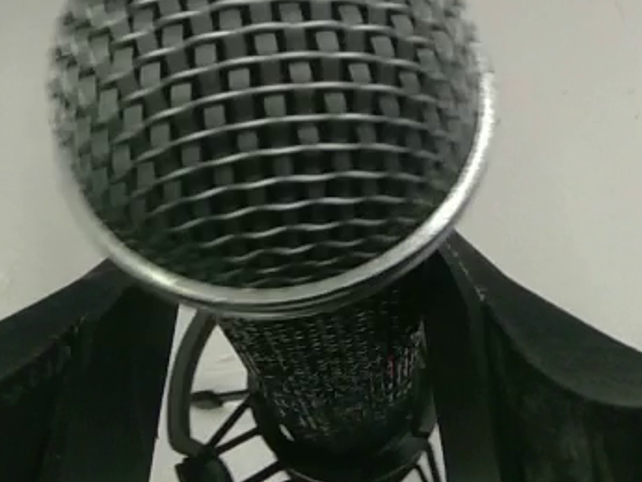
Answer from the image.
Are the gripper fingertips closer than 0.03 m to the microphone at 272,82? (yes/no)
Answer:
No
